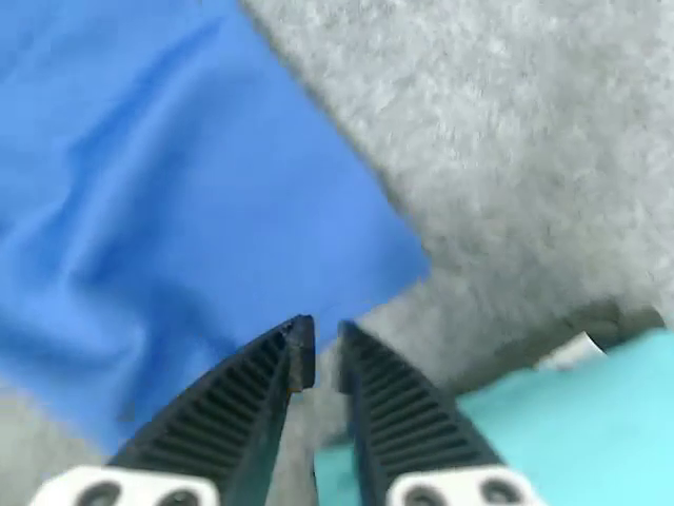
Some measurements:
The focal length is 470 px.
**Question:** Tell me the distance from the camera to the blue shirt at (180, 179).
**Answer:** approx. 0.189 metres

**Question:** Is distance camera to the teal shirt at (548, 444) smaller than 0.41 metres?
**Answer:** yes

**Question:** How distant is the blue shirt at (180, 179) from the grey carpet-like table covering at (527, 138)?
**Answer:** approx. 0.150 metres

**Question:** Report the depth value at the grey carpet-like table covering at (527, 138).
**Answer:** approx. 0.212 metres

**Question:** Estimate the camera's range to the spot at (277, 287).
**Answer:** approx. 0.207 metres

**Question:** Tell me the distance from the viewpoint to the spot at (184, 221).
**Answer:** approx. 0.193 metres

